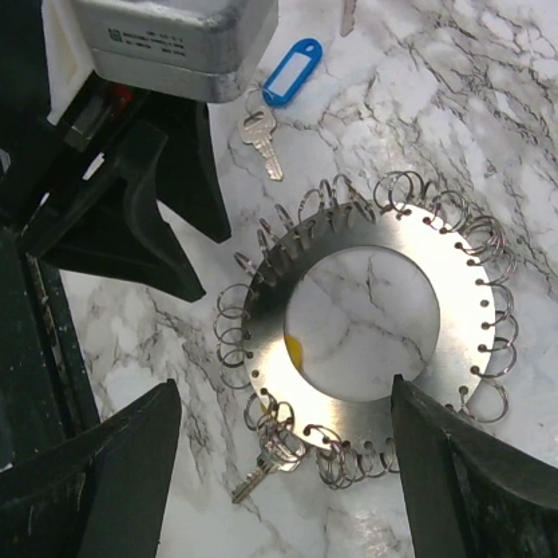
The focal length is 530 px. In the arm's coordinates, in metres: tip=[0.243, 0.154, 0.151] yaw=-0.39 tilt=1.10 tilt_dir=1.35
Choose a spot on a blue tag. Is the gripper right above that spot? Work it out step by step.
Blue tag: pixel (304, 56)
Spot straight below the gripper: (372, 410)
Gap right in the picture ≈ -0.035 m
Gap up in the picture ≈ 0.218 m
Picture right, in the arm's axes = (cos(yaw), sin(yaw)) = (cos(-0.39), sin(-0.39)) = (0.925, -0.380)
Picture up, in the arm's axes = (-sin(yaw), cos(yaw)) = (0.380, 0.925)
Move = gap right * picture right + gap up * picture up = -0.035 * (0.925, -0.380) + 0.218 * (0.380, 0.925) = (0.050, 0.215) m
Goal = tip + move = (0.243, 0.154) + (0.050, 0.215) = (0.293, 0.369) m
Length of the move = sqrt(0.050^2 + 0.215^2) = 0.221 m
Lined up (within 0.02 m)? 0.221 >= 0.02, so no
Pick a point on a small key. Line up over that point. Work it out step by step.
Small key: pixel (258, 126)
Spot straight below the gripper: (372, 410)
Gap right in the picture ≈ -0.066 m
Gap up in the picture ≈ 0.178 m
Picture right, in the arm's axes = (cos(yaw), sin(yaw)) = (cos(-0.39), sin(-0.39)) = (0.925, -0.380)
Picture up, in the arm's axes = (-sin(yaw), cos(yaw)) = (0.380, 0.925)
Move = gap right * picture right + gap up * picture up = -0.066 * (0.925, -0.380) + 0.178 * (0.380, 0.925) = (0.007, 0.190) m
Goal = tip + move = (0.243, 0.154) + (0.007, 0.190) = (0.250, 0.344) m
Length of the move = sqrt(0.007^2 + 0.190^2) = 0.190 m
Lined up before the move (within 0.02 m)? 0.190 >= 0.02, so no
